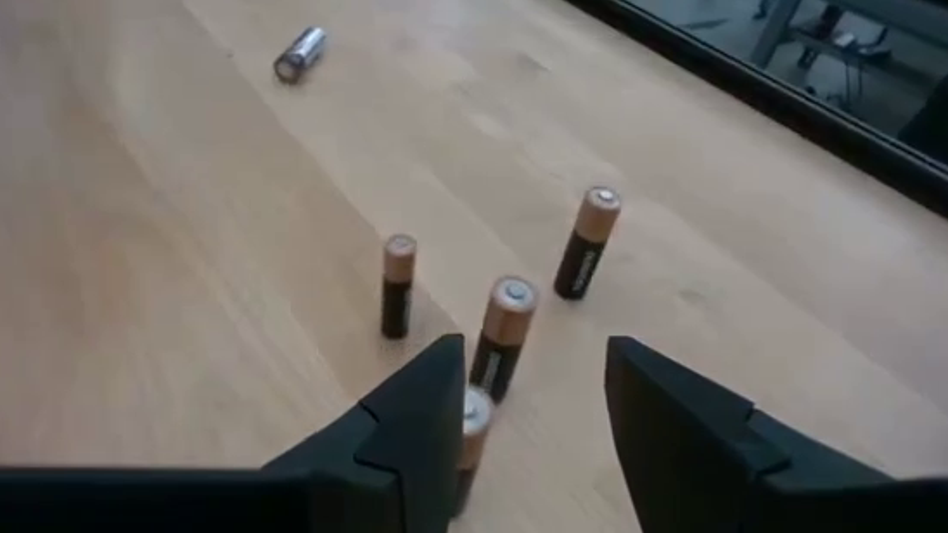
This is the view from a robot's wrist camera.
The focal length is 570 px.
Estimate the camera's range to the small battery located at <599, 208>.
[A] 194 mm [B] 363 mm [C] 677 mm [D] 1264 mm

A

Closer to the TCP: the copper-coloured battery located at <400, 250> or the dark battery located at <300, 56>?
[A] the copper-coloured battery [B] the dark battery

A

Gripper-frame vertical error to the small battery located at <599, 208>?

Up: 3 mm.

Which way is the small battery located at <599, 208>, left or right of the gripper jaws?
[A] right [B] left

A

